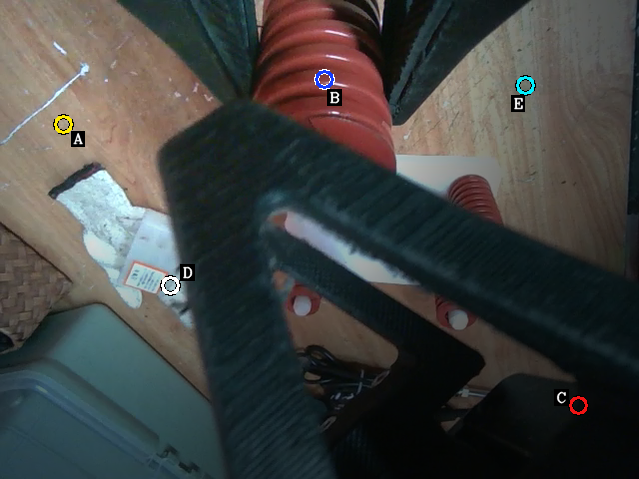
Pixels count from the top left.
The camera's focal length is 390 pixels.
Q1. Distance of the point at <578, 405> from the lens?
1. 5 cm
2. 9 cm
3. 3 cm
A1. 1.

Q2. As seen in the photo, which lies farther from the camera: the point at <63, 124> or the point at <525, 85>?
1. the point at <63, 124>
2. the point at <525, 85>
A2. 1.

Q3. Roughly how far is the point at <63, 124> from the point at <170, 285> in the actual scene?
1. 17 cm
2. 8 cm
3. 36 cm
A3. 1.

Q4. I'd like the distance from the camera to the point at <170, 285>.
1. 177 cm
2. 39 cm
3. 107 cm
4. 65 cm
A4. 2.

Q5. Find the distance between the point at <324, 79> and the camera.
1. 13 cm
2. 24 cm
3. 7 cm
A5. 3.

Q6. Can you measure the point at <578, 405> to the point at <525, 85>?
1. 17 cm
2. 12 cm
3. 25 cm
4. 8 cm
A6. 3.

